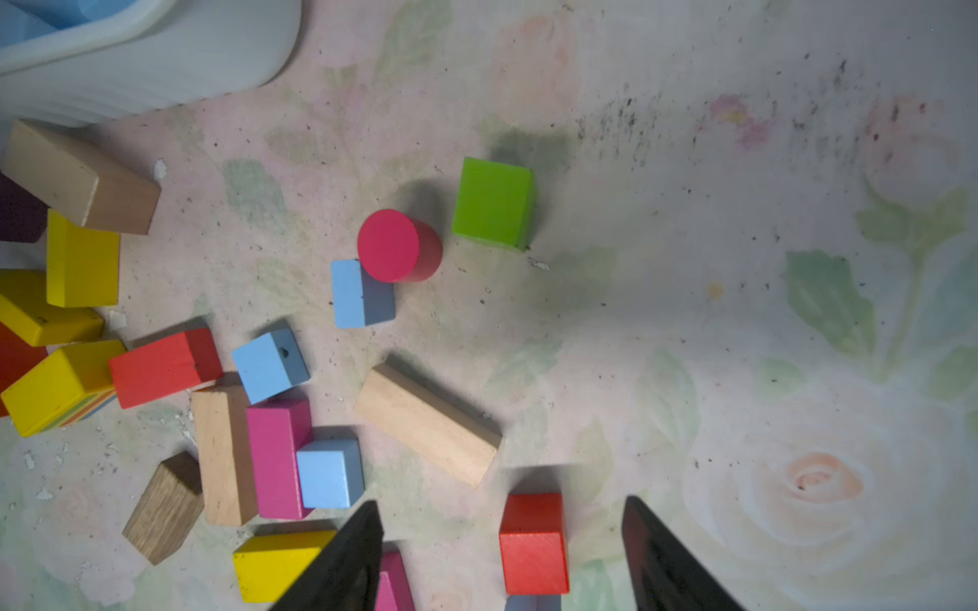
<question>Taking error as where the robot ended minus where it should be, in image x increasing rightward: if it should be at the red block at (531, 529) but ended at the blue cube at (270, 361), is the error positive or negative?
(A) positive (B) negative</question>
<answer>B</answer>
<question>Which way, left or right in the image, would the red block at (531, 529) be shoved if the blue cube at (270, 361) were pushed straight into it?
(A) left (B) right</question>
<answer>B</answer>
